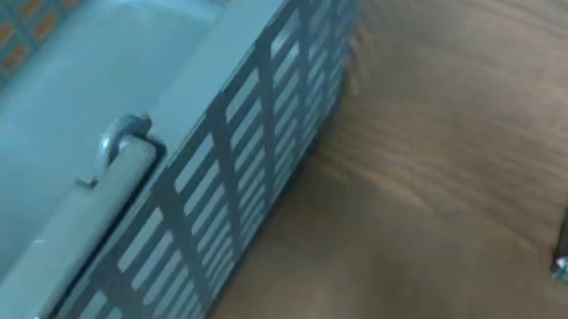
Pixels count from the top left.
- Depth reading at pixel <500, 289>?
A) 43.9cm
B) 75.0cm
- A
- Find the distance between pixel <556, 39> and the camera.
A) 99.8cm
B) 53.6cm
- B
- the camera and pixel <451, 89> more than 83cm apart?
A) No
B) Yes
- A
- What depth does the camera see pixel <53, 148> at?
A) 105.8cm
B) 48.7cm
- B
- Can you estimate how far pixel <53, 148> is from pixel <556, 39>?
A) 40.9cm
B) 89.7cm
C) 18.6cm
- A
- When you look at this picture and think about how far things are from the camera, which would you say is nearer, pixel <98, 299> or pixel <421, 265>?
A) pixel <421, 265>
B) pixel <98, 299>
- B
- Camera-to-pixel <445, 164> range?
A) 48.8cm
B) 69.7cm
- A
